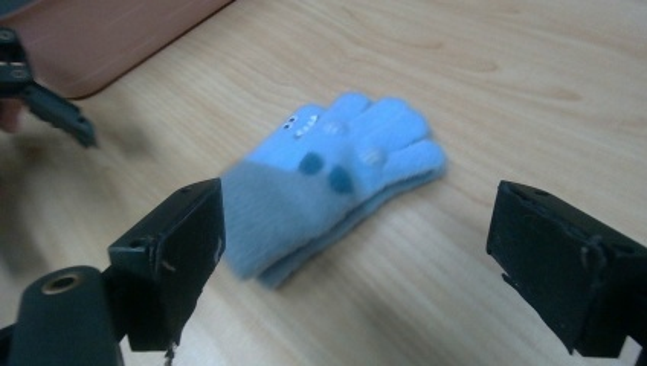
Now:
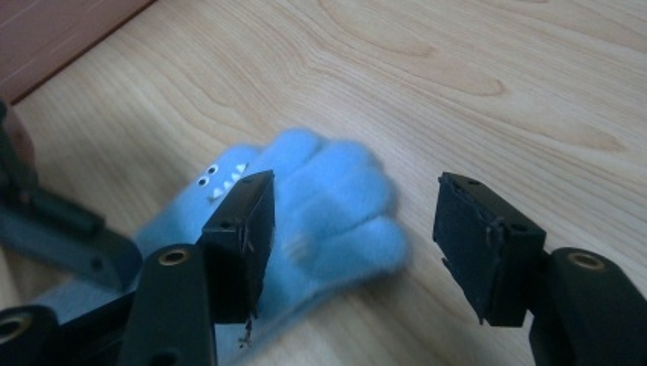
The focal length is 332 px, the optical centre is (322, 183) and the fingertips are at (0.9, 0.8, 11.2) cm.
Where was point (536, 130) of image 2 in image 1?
[521, 90]
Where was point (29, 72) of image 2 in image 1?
[112, 68]
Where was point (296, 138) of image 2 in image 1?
[352, 98]
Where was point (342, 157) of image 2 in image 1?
[390, 108]
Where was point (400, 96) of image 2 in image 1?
[422, 74]
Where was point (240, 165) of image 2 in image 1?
[313, 116]
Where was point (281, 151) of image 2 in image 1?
[343, 106]
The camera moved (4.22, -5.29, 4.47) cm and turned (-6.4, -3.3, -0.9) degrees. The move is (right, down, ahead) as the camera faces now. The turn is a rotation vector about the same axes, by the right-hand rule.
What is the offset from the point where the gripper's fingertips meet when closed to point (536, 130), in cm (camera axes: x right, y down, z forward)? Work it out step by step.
In image 1: (521, 90)
Lens distortion: small
Corrected for the turn = (521, 90) rotated by (6.4, 3.3, 0.9) degrees = (558, 48)
Shift in y = 48 - 130 = -82 px
Pixels from centre = 48 - 183 = -135 px
Depth = (focal length × move down - pixels from centre × move ahead) / shift = (332 × (-5.29) - (-135) × 4.47) / (-82) = (-1756.28 - (-603.45)) / (-82) = -1152.83 / (-82) = 14.1 cm
Right of the camera = (x - centre x) × depth / focal length = (536 - 322) × 14.1 / 332 = 9.1 cm
Down from the camera = (y - centre y) × depth / focal length = (130 - 183) × 14.1 / 332 = -2.3 cm
From the fingertips = (right, down, depth) - fingertips = (9.1, -2.3, 14.1) - (0.9, 0.8, 11.2) = (8.2, -3.1, 2.9) cm
Would closing now pinch that exact spot? no
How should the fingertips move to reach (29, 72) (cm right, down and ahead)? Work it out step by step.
In image 1: (112, 68)
Lens distortion: small
Corrected for the turn = (112, 68) rotated by (6.4, 3.3, 0.9) degrees = (131, 26)
Shift in x = 131 - 29 = 102 px
Pixels from centre = 131 - 322 = -191 px
Depth = (focal length × move right - pixels from centre × move ahead) / shift = (332 × 4.22 - (-191) × 4.47) / 102 = (1401.04 - (-853.77)) / 102 = 2254.81 / 102 = 22.1 cm
Right of the camera = (x - centre x) × depth / focal length = (29 - 322) × 22.1 / 332 = -19.5 cm
Down from the camera = (y - centre y) × depth / focal length = (72 - 183) × 22.1 / 332 = -7.4 cm
From the fingertips = (right, down, depth) - fingertips = (-19.5, -7.4, 22.1) - (0.9, 0.8, 11.2) = (-20.4, -8.2, 10.9) cm
Would closing now pinch that exact spot? no
